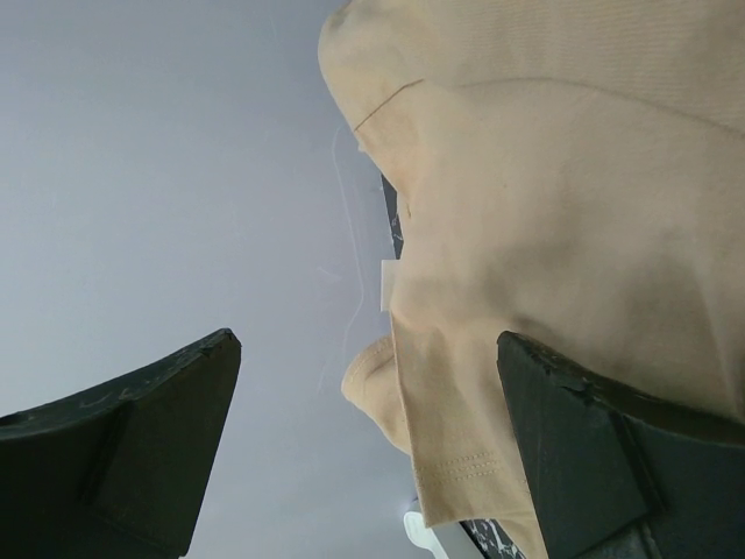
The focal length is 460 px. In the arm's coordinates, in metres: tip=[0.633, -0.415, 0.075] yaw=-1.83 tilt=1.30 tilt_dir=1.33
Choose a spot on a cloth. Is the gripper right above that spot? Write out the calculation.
Cloth: pixel (557, 140)
Where the gripper would land: (449, 324)
Error right in the picture ≈ 0.003 m
Error up in the picture ≈ 0.071 m
Picture right, in the arm's axes = (cos(yaw), sin(yaw)) = (cos(-1.83), sin(-1.83)) = (-0.256, -0.967)
Picture up, in the arm's axes = (-sin(yaw), cos(yaw)) = (0.967, -0.256)
Move = error right × picture right + error up × picture up = 0.003 × (-0.256, -0.967) + 0.071 × (0.967, -0.256) = (0.068, -0.021) m
Goal = tip + move = (0.633, -0.415) + (0.068, -0.021) = (0.701, -0.436) m
Distance to move = √(0.068² + (-0.021)²) = 0.071 m
Lined up (within 0.02 m)? 0.071 ≥ 0.02, so no
